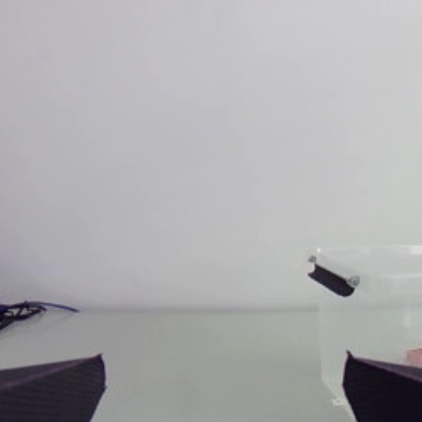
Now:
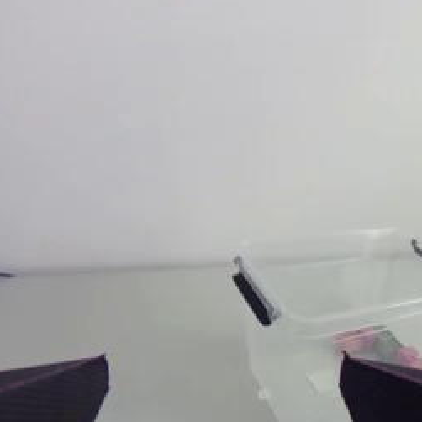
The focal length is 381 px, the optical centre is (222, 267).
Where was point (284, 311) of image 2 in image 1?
[365, 274]
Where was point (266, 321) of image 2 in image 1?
[347, 291]
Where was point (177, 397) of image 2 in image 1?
[247, 404]
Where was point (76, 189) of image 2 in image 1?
[149, 227]
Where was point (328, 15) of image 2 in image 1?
[376, 70]
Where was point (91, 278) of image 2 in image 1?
[158, 316]
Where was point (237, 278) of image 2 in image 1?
[314, 273]
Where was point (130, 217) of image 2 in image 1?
[200, 258]
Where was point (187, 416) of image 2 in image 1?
[257, 418]
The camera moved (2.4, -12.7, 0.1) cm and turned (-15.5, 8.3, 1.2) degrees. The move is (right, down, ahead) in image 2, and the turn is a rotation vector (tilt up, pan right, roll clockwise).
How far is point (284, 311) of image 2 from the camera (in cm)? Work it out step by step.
In image 1: (365, 274)
Lens distortion: too large to triangulate
Depth by eye ≈ 33.8 cm
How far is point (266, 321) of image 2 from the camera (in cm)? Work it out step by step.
In image 1: (347, 291)
Lens distortion: too large to triangulate
Depth by eye ≈ 35.9 cm
